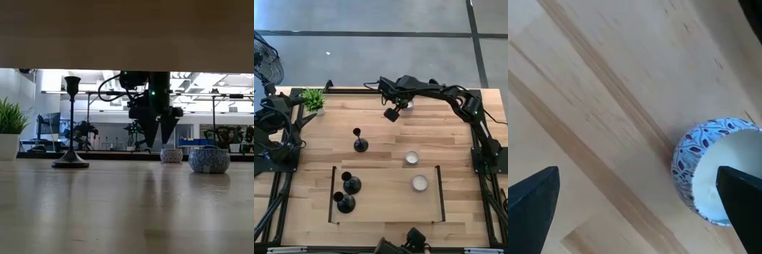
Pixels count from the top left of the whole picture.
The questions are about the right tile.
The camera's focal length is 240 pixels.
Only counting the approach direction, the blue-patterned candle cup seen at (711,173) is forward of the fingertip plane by 2.3 cm.
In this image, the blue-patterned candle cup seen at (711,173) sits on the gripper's right.
